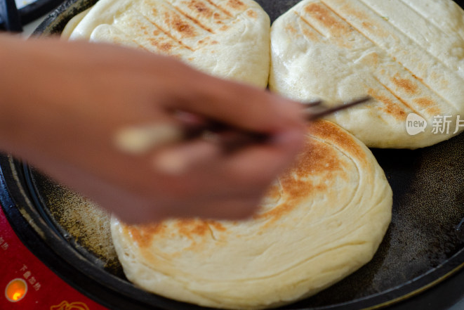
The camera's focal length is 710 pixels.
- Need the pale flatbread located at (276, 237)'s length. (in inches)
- About 5.5 inches.
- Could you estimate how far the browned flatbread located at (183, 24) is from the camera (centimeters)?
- About 46.8 centimeters.
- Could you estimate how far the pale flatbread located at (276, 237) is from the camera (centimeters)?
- About 36.9 centimeters.
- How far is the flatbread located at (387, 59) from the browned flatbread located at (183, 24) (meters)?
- About 0.135 meters.
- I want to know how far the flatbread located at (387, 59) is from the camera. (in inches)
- About 17.7 inches.
